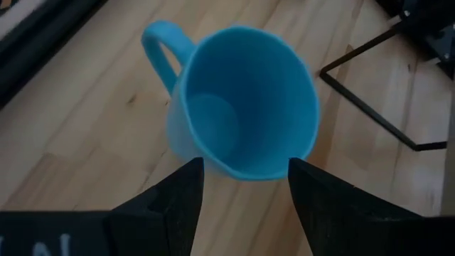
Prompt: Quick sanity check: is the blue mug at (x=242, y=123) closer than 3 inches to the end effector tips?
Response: no

